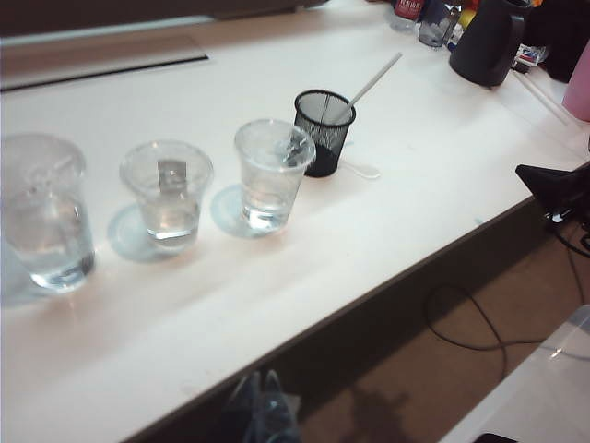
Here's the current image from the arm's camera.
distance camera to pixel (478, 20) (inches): 36
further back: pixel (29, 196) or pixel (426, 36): pixel (426, 36)
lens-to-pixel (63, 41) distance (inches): 31
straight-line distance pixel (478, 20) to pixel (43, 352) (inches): 38
